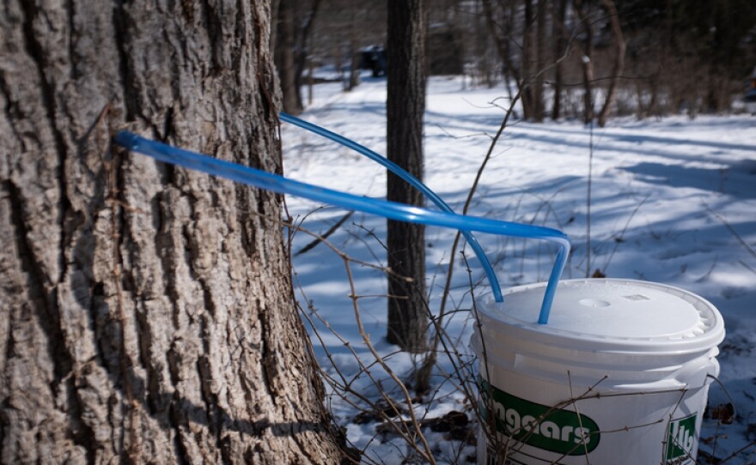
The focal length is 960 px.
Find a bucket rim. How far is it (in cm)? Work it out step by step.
Pixel: (600, 341)
Edge pixels: (473, 311), (724, 331)
Apparent span = sqrt((724 - 473)**2 + (331 - 311)**2) = 252 px
True span ~ 30.0 cm
Distance = focal length * true span / apparent span = 960 * 30.0 / 252 = 114.3 cm
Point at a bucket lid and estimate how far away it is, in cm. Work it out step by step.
Pixel: (610, 317)
Edge pixels: (478, 310), (723, 323)
Apparent span = sqrt((723 - 478)**2 + (323 - 310)**2) = 245 px
True span ~ 31.0 cm
Distance = focal length * true span / apparent span = 960 * 31.0 / 245 = 121.5 cm
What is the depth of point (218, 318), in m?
1.08
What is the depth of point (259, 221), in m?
1.12
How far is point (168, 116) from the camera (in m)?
1.02
